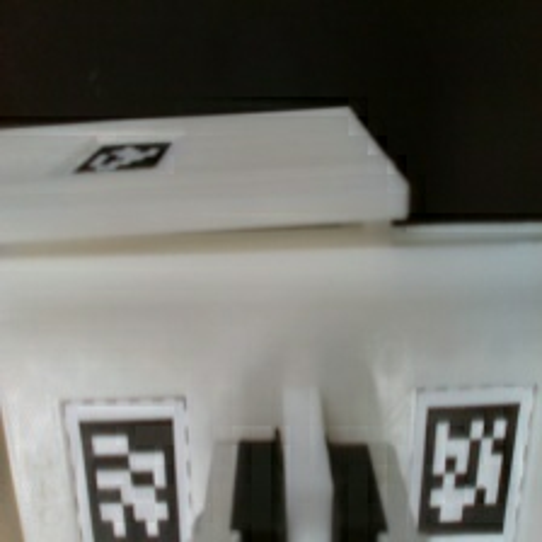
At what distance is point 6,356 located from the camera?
0.355ft

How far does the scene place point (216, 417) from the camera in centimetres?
11.3

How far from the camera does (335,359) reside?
111mm

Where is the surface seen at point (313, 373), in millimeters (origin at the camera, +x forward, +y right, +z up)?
(111, 11, -18)

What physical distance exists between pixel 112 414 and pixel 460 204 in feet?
0.387

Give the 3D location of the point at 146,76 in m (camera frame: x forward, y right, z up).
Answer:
(0.122, -0.041, 0.034)

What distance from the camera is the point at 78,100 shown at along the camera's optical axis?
0.123 m

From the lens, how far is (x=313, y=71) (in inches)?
4.80

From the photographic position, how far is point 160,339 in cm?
10.8

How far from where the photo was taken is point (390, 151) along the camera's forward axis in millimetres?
127

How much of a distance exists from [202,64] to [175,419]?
0.062 meters

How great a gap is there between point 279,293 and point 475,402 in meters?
0.062

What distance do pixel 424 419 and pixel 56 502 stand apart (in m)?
0.112

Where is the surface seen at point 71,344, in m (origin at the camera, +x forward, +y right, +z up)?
(0.108, -0.057, -0.012)

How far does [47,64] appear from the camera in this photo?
120 mm

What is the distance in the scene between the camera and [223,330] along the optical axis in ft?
0.355

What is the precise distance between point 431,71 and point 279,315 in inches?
2.61

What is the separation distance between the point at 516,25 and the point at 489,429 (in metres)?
0.071
